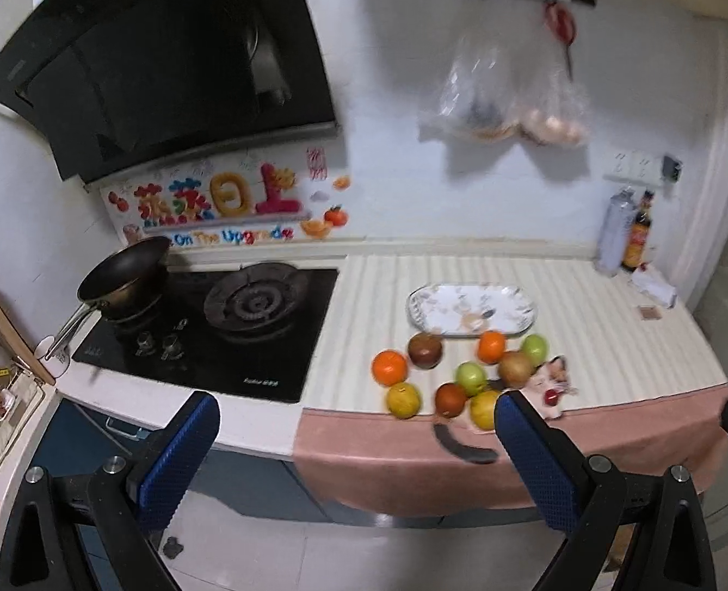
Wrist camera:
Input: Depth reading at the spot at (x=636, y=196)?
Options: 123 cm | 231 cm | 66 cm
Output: 66 cm
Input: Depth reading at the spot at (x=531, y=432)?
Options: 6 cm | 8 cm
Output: 8 cm
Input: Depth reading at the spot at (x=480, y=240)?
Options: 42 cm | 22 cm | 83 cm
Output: 83 cm
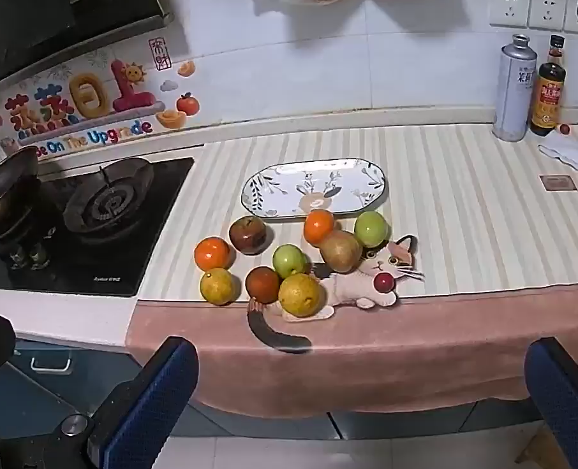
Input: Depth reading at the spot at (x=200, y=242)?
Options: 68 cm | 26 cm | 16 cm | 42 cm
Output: 68 cm
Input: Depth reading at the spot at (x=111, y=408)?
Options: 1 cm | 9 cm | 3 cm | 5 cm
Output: 9 cm
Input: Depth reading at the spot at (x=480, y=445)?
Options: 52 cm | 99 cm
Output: 99 cm
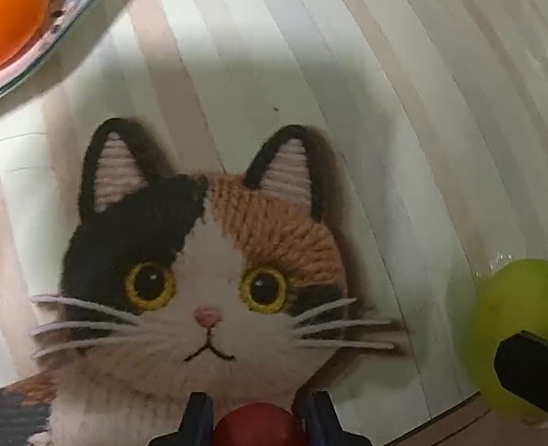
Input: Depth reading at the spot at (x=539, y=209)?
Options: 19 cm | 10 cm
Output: 19 cm
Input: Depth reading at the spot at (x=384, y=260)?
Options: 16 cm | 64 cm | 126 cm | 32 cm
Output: 16 cm
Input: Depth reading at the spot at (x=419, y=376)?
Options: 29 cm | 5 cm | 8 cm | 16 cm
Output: 16 cm
